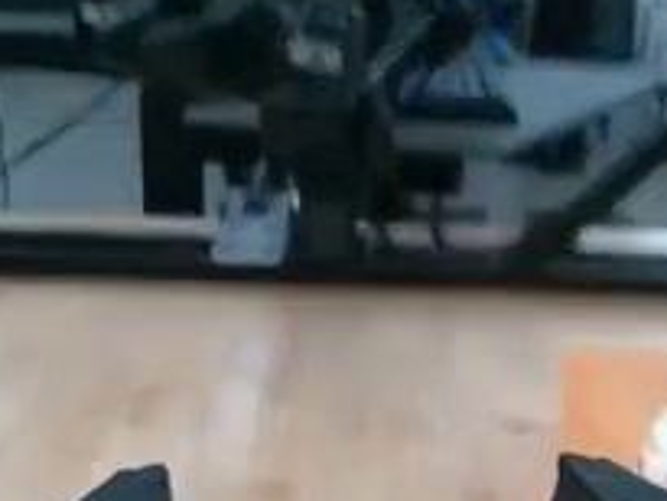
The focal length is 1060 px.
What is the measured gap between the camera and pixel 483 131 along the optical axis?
3.299ft

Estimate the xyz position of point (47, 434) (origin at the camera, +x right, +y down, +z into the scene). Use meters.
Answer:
(-0.144, 0.092, 0.514)

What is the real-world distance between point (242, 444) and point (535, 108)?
73.7 cm

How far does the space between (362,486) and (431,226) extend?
0.380 metres

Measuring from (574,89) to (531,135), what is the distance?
1.038 feet

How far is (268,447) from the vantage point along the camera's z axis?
515mm

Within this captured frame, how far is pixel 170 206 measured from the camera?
1112 mm

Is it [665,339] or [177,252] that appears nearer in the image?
[665,339]

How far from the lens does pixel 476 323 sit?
2.270ft

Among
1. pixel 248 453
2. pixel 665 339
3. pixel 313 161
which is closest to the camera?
pixel 248 453

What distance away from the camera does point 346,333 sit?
66.7 centimetres

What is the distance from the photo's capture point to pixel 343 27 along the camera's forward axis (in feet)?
1.894

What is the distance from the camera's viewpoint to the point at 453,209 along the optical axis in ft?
3.058

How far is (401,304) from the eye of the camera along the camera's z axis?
0.720m

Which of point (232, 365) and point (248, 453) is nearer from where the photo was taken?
point (248, 453)

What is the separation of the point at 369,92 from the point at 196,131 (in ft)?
1.286

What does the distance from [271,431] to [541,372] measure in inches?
6.95

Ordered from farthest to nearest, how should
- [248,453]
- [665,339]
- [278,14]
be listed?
[665,339], [278,14], [248,453]

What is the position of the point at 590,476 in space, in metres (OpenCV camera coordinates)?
(0.024, 0.021, 0.099)

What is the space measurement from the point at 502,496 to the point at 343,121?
337 mm

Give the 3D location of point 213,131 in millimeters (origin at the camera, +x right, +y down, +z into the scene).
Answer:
(-123, -119, 1066)

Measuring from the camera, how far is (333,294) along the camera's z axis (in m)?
0.735
